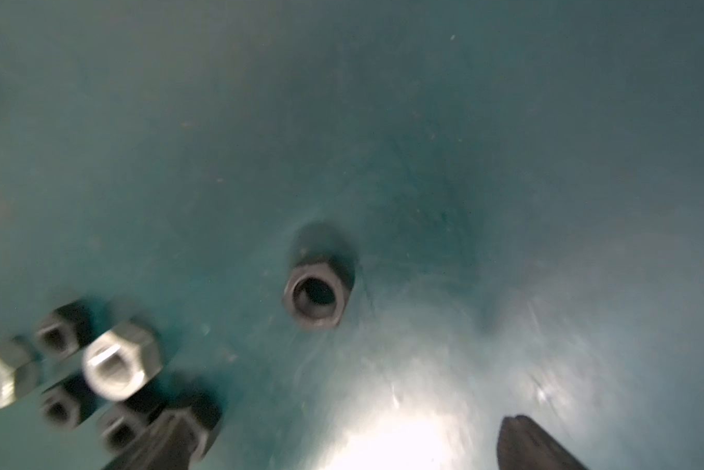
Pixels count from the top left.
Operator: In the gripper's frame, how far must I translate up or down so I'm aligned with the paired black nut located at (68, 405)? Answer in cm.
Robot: 3.4 down
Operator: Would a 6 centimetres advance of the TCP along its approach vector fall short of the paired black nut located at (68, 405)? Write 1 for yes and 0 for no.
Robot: 0
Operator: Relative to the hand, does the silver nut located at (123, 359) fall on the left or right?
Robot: left
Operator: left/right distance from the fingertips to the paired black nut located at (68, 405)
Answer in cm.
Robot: 11.0 to the left
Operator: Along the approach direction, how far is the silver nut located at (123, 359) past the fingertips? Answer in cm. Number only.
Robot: 4.0
